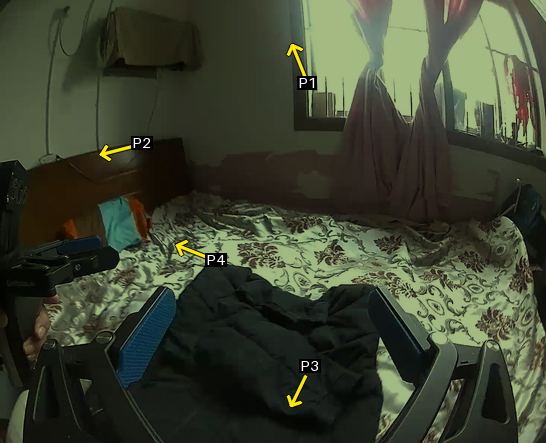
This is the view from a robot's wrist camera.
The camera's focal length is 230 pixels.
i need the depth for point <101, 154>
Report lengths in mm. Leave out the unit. 972
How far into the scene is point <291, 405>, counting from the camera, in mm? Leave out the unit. 266
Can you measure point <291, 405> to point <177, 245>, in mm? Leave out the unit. 852
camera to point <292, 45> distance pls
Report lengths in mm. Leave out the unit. 1051
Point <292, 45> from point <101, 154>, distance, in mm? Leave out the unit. 1256
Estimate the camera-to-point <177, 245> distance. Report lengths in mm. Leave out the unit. 965
